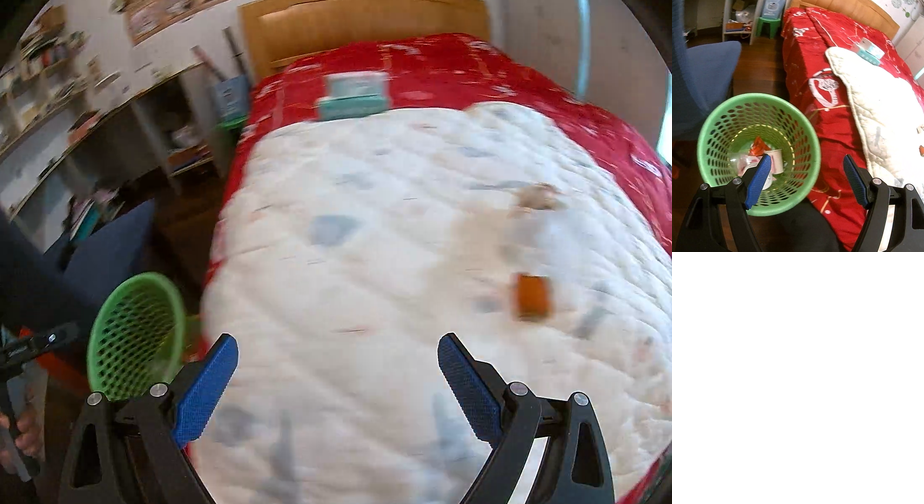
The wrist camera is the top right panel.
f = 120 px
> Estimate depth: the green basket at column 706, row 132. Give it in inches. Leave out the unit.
8.4
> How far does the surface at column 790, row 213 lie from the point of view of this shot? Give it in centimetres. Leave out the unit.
23.8
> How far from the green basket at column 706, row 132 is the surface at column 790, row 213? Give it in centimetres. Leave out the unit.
25.8
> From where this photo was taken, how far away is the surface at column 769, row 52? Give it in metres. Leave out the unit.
1.131
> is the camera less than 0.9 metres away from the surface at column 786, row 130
yep
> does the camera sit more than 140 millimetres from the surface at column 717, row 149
yep
